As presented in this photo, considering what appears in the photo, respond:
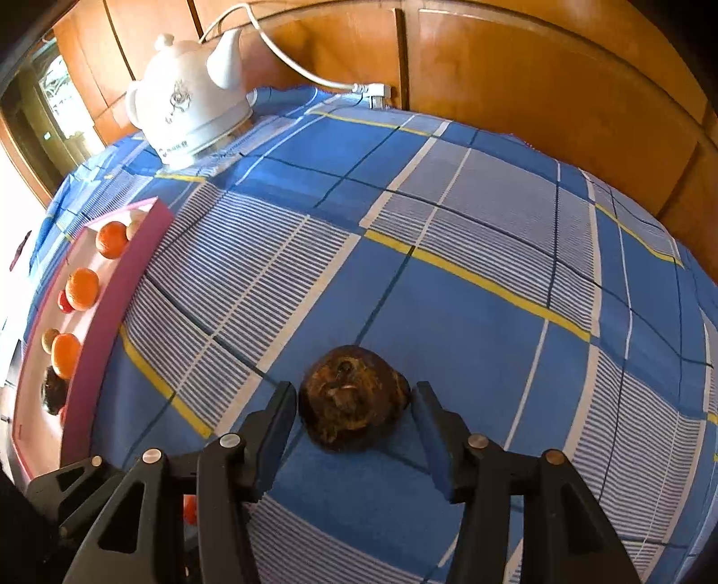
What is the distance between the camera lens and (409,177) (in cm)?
20.0

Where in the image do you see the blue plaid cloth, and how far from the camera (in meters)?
(448, 279), 0.155 meters

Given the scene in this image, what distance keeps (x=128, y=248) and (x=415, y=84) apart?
1.181ft

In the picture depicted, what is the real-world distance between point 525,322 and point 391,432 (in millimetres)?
99

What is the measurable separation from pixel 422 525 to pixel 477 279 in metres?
0.138

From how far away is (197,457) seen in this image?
0.070 meters

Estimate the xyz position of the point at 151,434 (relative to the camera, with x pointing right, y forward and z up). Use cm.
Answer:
(-12.1, 12.1, -7.2)

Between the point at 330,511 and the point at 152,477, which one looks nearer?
the point at 152,477

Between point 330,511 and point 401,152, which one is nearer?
point 330,511

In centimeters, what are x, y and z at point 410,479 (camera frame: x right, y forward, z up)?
(2.7, 11.0, -7.7)

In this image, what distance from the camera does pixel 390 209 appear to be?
18.5 cm

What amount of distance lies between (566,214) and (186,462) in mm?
287

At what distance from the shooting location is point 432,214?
17.8cm

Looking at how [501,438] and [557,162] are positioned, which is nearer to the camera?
[501,438]

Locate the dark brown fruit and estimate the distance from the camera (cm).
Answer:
[352,401], 10.7 cm

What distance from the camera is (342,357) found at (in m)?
0.119

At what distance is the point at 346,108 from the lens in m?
0.276

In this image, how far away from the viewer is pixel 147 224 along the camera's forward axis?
6.96 inches

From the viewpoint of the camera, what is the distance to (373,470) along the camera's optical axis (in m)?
0.114
